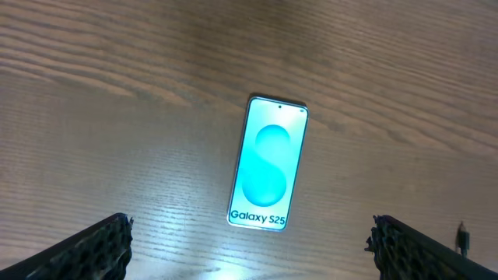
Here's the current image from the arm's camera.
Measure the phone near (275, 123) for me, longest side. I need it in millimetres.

151 mm, roughly.

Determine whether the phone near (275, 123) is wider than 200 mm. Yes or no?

No

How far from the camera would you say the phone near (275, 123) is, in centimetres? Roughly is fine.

28 cm from the camera.

